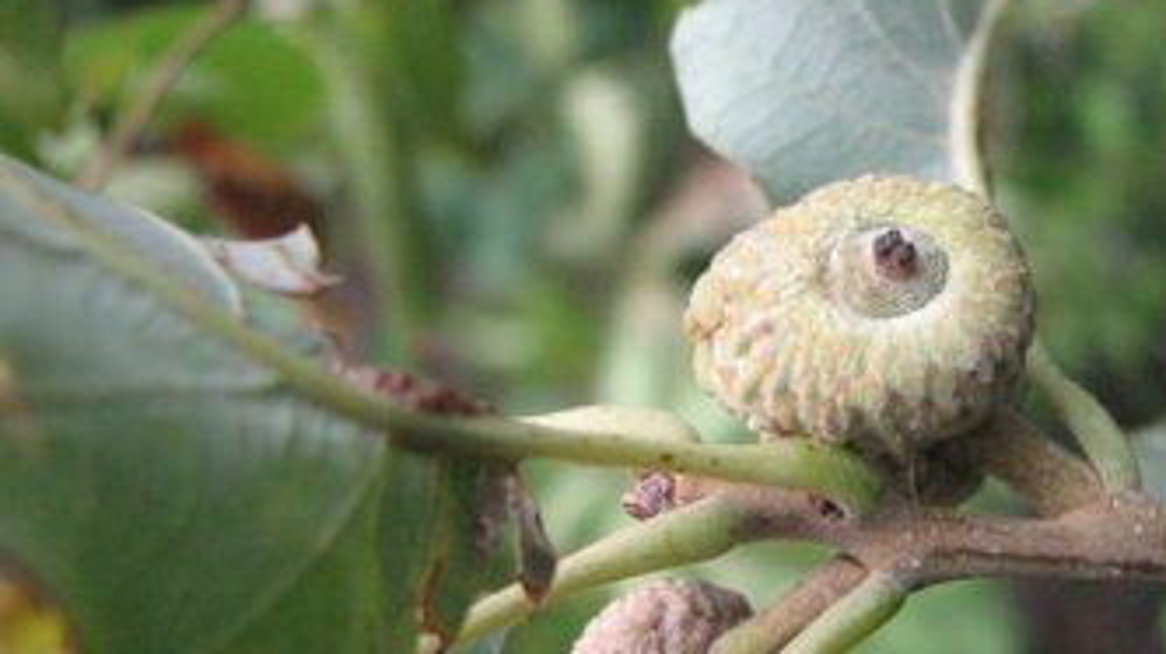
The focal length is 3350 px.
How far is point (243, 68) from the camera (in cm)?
32.5
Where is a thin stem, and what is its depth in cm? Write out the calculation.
Pixel: (618, 561)
Opposite edges: (456, 631), (744, 512)
Span in the image = sqrt((744 - 456)^2 + (631 - 512)^2) = 312 px
Real span: about 1.7 cm
Depth = focal length * real span / span in the image = 3350 * 1.7 / 312 = 18.3 cm
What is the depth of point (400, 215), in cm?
35.9
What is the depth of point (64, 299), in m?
0.16
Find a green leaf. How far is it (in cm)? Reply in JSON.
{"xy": [383, 75], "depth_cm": 34.1}
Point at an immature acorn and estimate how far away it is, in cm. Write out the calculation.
Pixel: (866, 316)
Opposite edges: (695, 340), (1031, 292)
Span in the image = sqrt((1031 - 695)^2 + (340 - 292)^2) = 339 px
Real span: about 1.8 cm
Depth = focal length * real span / span in the image = 3350 * 1.8 / 339 = 17.8 cm
